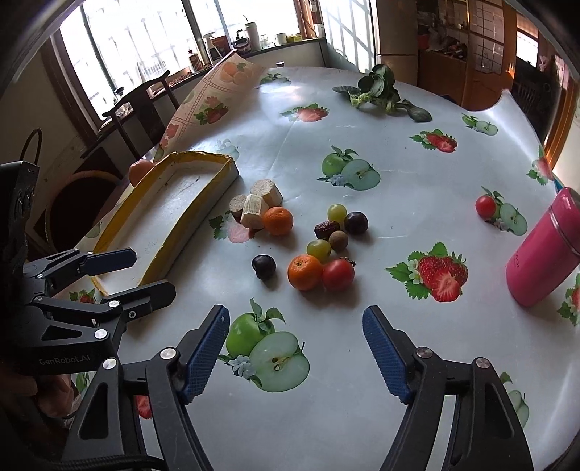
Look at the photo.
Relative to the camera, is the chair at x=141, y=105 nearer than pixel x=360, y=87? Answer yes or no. No
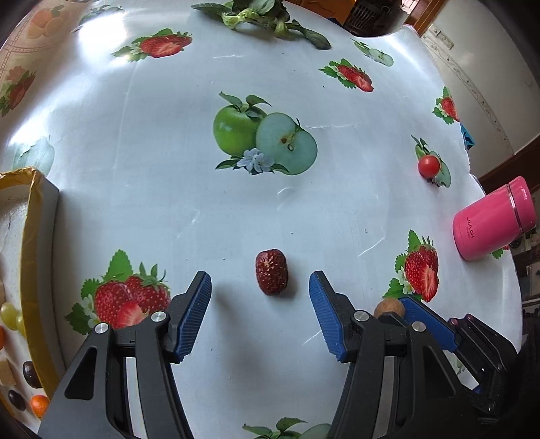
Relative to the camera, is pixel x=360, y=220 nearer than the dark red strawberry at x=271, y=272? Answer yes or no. No
